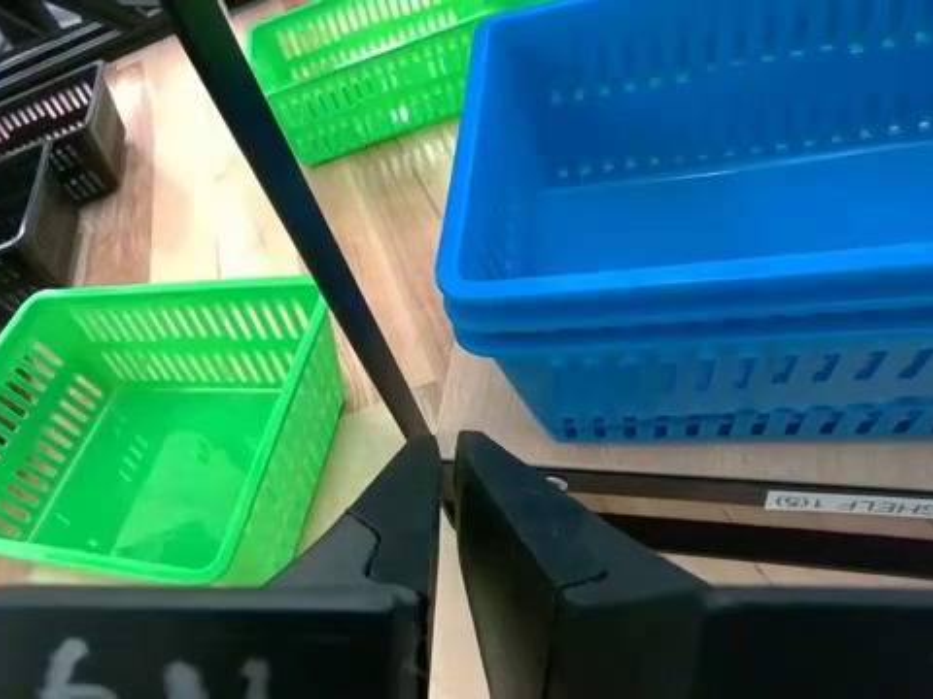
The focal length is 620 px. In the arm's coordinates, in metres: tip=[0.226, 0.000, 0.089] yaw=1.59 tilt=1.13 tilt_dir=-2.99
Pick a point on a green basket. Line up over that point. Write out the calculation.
Green basket: at (119, 453)
Spot straight below the gripper: (518, 661)
Offset right in the image ≈ -0.172 m
Offset up in the image ≈ 0.104 m
Image right, in the arm's axes = (cos(yaw), sin(yaw)) = (cos(1.59), sin(1.59)) = (-0.019, 1.000)
Image up, in the arm's axes = (-sin(yaw), cos(yaw)) = (-1.000, -0.019)
Move = offset right × image right + offset up × image up = -0.172 × (-0.019, 1.000) + 0.104 × (-1.000, -0.019) = (-0.101, -0.174) m
Goal = tip + move = (0.226, 0.000) + (-0.101, -0.174) = (0.125, -0.174) m
Length of the move = √((-0.101)² + (-0.174)²) = 0.201 m
Lined up before the move (within 0.02 m)? 0.201 ≥ 0.02, so no
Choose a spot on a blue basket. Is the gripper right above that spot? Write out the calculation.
Blue basket: at (727, 158)
Spot straight below the gripper: (518, 661)
Offset right in the image ≈ 0.101 m
Offset up in the image ≈ 0.134 m
Image right, in the arm's axes = (cos(yaw), sin(yaw)) = (cos(1.59), sin(1.59)) = (-0.019, 1.000)
Image up, in the arm's axes = (-sin(yaw), cos(yaw)) = (-1.000, -0.019)
Move = offset right × image right + offset up × image up = 0.101 × (-0.019, 1.000) + 0.134 × (-1.000, -0.019) = (-0.136, 0.098) m
Goal = tip + move = (0.226, 0.000) + (-0.136, 0.098) = (0.090, 0.098) m
Length of the move = √((-0.136)² + 0.098²) = 0.168 m
Lined up (within 0.02 m)? 0.168 ≥ 0.02, so no
